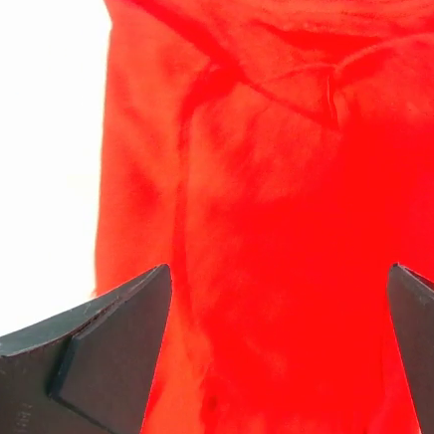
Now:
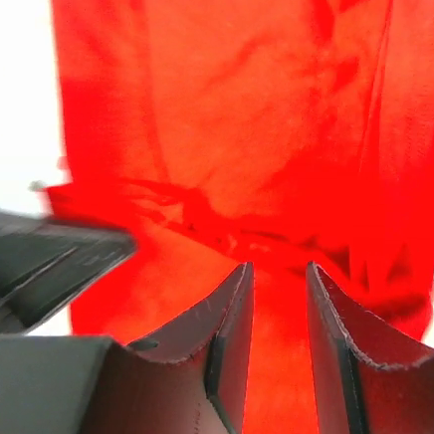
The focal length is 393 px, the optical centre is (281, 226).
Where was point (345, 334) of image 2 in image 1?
on the gripper
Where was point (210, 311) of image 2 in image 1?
on the gripper
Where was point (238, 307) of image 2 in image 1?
on the gripper
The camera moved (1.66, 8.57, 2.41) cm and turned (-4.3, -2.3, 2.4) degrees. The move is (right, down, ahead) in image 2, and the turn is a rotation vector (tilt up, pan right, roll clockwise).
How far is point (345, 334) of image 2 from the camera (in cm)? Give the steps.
In image 1: it moves with the camera, so can't triangulate
Estimated depth ~ 8.0 cm
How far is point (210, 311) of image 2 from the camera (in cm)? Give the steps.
In image 1: it moves with the camera, so can't triangulate
Estimated depth ~ 9.6 cm
